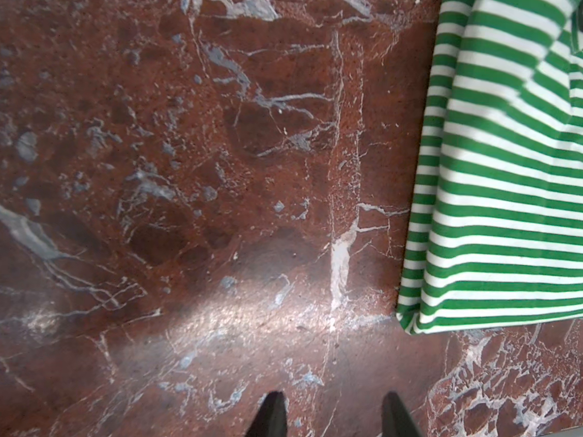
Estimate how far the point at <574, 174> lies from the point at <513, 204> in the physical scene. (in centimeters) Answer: My estimate is 5.7 cm.
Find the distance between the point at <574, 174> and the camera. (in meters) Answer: About 0.191 m.
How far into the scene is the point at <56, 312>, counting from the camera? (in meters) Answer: 0.141 m.
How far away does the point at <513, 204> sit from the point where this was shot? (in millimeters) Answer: Roughly 175 mm.
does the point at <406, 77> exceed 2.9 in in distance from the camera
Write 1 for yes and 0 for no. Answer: 1
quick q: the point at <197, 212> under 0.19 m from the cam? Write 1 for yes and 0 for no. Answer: 1
